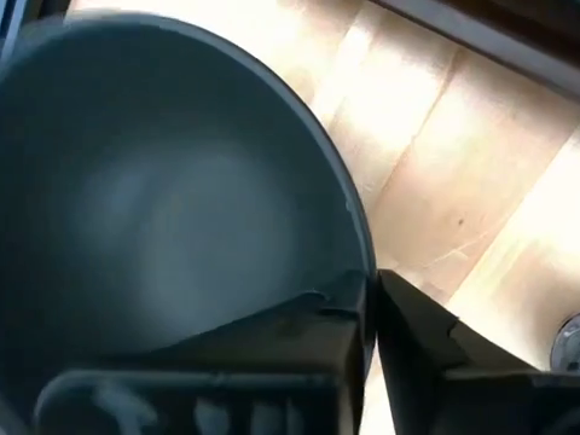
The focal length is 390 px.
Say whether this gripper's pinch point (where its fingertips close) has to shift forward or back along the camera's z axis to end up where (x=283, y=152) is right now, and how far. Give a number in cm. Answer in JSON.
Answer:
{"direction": "forward", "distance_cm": 2.5}

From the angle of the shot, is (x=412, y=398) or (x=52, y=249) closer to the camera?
(x=412, y=398)

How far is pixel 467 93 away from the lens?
14.8cm

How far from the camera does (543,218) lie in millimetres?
143

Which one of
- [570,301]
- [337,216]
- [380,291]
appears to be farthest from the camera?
[570,301]

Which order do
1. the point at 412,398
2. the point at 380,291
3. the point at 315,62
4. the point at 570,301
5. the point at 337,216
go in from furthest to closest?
1. the point at 315,62
2. the point at 570,301
3. the point at 337,216
4. the point at 380,291
5. the point at 412,398

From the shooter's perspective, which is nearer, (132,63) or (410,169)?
(132,63)

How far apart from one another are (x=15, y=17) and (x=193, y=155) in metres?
0.149

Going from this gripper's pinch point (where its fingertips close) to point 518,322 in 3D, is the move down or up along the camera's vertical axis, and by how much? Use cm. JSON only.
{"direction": "down", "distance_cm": 2.2}

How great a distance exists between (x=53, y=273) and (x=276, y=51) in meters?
0.130

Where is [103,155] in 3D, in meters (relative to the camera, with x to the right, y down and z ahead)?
(-0.069, -0.023, 0.150)

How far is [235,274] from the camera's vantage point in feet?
0.500

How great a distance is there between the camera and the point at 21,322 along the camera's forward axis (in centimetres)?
15.1

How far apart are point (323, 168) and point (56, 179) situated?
102mm

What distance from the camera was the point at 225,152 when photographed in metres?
0.145

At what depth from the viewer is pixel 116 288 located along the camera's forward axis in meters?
0.161

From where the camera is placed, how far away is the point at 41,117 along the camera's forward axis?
138 mm

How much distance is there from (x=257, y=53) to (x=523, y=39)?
0.109 meters

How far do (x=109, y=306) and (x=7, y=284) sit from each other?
0.035 meters

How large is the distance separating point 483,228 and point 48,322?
173mm

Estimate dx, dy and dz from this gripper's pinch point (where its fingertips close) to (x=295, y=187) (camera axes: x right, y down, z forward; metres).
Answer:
(-0.016, -0.030, 0.028)

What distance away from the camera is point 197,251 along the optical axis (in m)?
0.156

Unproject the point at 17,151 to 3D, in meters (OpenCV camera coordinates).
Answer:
(-0.094, -0.023, 0.141)

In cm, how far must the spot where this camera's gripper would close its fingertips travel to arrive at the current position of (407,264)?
6.4

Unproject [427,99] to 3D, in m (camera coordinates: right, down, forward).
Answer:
(0.055, -0.047, 0.154)

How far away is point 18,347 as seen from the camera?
0.486 ft

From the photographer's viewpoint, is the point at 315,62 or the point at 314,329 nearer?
the point at 314,329
